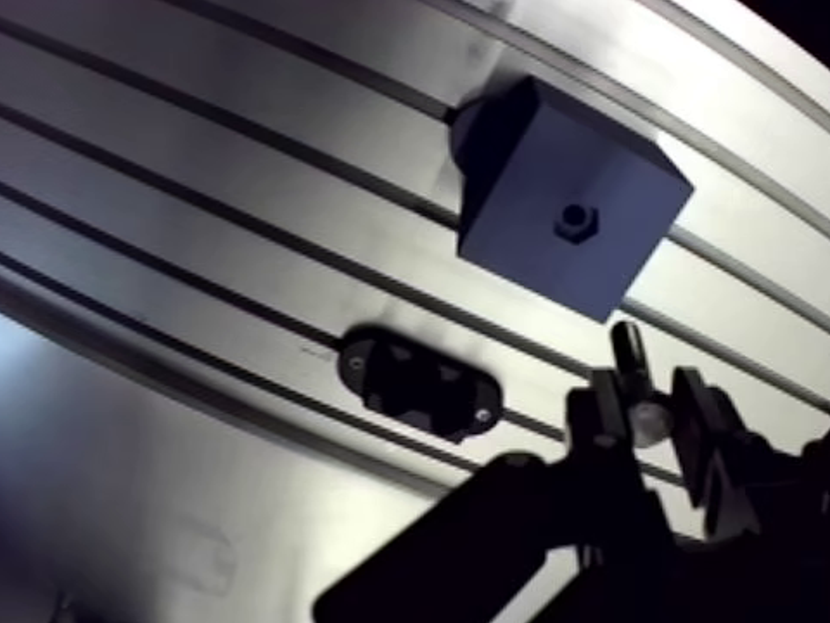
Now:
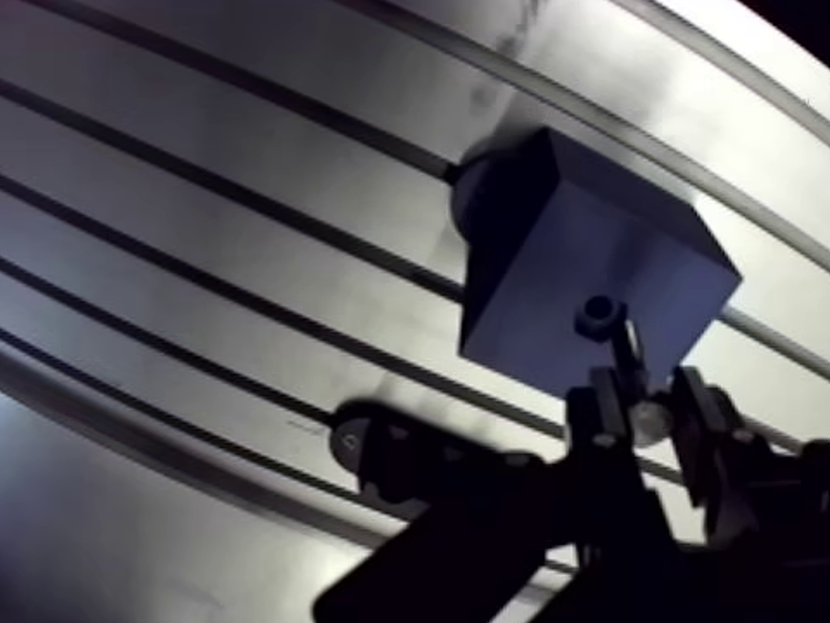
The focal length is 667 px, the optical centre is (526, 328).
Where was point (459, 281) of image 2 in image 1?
[455, 210]
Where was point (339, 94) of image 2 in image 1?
[354, 47]
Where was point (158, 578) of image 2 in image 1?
[167, 514]
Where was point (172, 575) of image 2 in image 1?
[180, 509]
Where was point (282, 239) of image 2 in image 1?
[300, 174]
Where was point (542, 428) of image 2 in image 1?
[528, 350]
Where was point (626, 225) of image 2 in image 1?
[595, 143]
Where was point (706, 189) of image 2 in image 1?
[669, 130]
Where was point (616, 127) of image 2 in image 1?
[592, 77]
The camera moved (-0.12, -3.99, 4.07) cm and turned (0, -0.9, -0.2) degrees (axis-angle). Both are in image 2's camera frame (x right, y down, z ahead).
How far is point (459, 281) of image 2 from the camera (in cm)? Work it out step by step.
Same point in image 1: (455, 210)
Lens distortion: small
Corrected for the turn = (455, 210) rotated by (0, 0.9, 0.2) degrees = (466, 210)
Parallax in y = 210 - 281 = -71 px
Pixels from centre = 210 - 328 = -118 px
Depth = (focal length · move down - pixels from centre · move ahead) / parallax = (667 · (-3.99) - (-118) · 4.07) / (-71) = (-2661.33 - (-480.26)) / (-71) = -2181.07 / (-71) = 30.7 cm
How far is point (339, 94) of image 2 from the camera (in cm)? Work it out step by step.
Same point in image 1: (354, 47)
Lens distortion: too large to triangulate
Depth ≈ 25.2 cm
